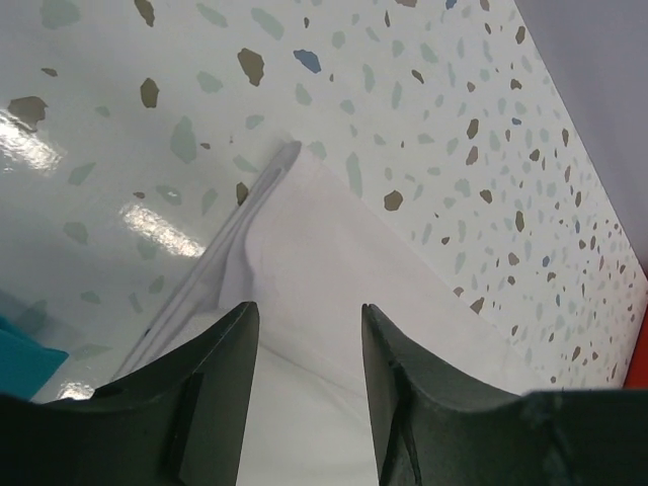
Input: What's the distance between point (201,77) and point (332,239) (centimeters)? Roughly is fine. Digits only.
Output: 12
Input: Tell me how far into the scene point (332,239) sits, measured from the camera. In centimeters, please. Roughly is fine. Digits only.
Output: 26
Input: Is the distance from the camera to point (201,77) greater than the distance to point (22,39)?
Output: Yep.
